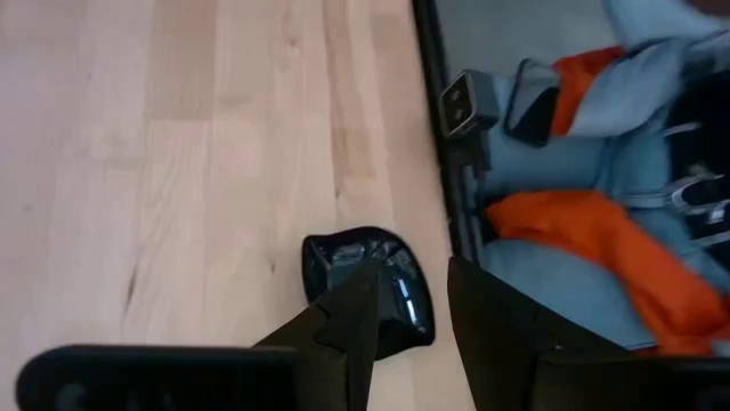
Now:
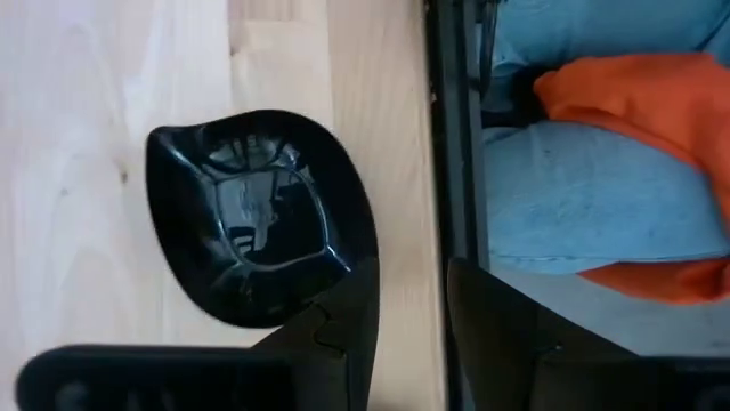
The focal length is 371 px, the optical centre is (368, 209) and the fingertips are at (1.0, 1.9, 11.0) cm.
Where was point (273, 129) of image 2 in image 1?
[371, 237]
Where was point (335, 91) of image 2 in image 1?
[395, 217]
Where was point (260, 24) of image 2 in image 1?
[352, 179]
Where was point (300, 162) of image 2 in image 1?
[386, 257]
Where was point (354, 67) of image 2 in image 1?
[405, 203]
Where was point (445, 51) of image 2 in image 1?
[454, 194]
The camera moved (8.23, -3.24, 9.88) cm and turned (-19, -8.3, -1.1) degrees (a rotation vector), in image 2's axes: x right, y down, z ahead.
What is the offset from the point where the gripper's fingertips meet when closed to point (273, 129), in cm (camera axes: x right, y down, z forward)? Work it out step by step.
In image 1: (371, 237)
Lens distortion: small
Without the rotation = (371, 237) rotated by (19, 8.3, 1.1) degrees = (427, 112)
Disparity in x = 427 - 273 = 154 px
Pixels from centre = 427 - 368 = 59 px
Depth = (focal length * move right - pixels from centre * move ahead) / disparity = (371 * 8.23 - 59 * 9.88) / 154 = (3053.33 - 582.92) / 154 = 2470.41 / 154 = 16.0 cm
Right of the camera = (x - centre x) * depth / focal length = (273 - 368) * 16.0 / 371 = -4.1 cm
Down from the camera = (y - centre y) * depth / focal length = (129 - 209) * 16.0 / 371 = -3.5 cm
Offset = (right, down, depth) - fingertips = (-4.1, -3.5, 16.0) - (1.0, 1.9, 11.0) = (-5.1, -5.4, 5.0) cm
Would closing now pinch that exact spot? no
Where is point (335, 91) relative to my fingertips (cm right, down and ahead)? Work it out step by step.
In image 1: (395, 217)
Lens distortion: small
Without the rotation = (395, 217) rotated by (19, 8.3, 1.1) degrees = (454, 90)
Disparity in x = 454 - 335 = 119 px
Pixels from centre = 454 - 368 = 86 px
Depth = (focal length * move right - pixels from centre * move ahead) / disparity = (371 * 8.23 - 86 * 9.88) / 119 = (3053.33 - 849.68) / 119 = 2203.65 / 119 = 18.5 cm
Right of the camera = (x - centre x) * depth / focal length = (335 - 368) * 18.5 / 371 = -1.6 cm
Down from the camera = (y - centre y) * depth / focal length = (91 - 209) * 18.5 / 371 = -5.9 cm
Offset = (right, down, depth) - fingertips = (-1.6, -5.9, 18.5) - (1.0, 1.9, 11.0) = (-2.6, -7.8, 7.5) cm
Would closing now pinch that exact spot? no
